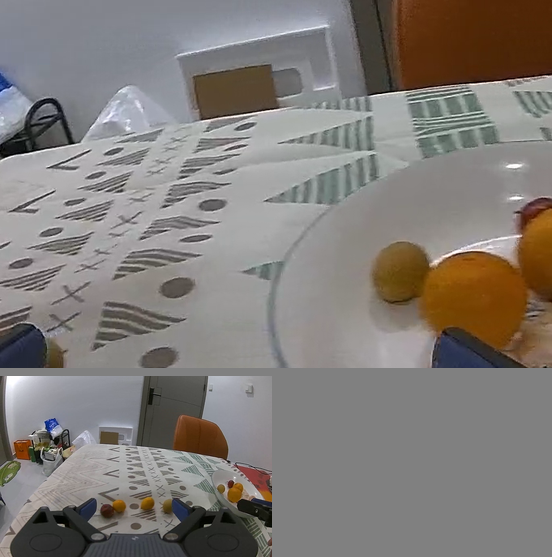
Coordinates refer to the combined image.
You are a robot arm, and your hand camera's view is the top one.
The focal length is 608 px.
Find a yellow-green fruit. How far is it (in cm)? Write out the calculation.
Location: (400, 271)
Edge pixels: (388, 303), (410, 241)
Apparent span = sqrt((410 - 388)**2 + (303 - 241)**2) = 66 px
Real span ~ 2.8 cm
Distance = focal length * real span / apparent span = 608 * 2.8 / 66 = 25.8 cm
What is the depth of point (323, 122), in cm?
47.9
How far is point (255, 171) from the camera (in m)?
0.425
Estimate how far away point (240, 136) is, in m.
0.499
